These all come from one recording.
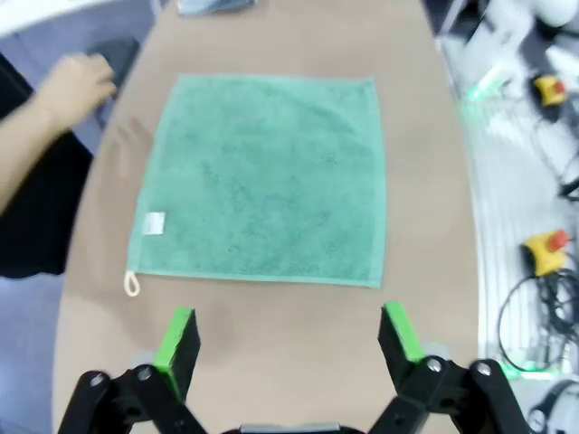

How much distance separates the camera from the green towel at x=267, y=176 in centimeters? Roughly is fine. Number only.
45
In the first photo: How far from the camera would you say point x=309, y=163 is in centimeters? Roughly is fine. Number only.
46
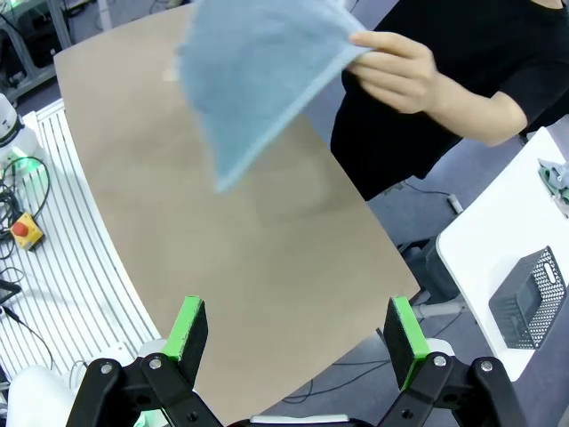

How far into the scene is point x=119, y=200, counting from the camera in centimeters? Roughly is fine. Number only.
69
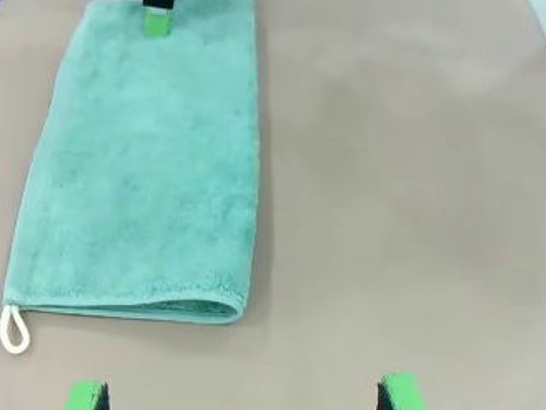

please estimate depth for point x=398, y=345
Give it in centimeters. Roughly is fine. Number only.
39
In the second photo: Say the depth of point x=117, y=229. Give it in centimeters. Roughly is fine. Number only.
67
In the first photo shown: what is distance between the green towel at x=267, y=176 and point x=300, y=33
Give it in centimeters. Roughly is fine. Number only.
33
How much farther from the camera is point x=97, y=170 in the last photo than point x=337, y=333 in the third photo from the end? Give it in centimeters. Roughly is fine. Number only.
6
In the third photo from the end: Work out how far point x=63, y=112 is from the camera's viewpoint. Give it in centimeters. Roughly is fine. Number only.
32
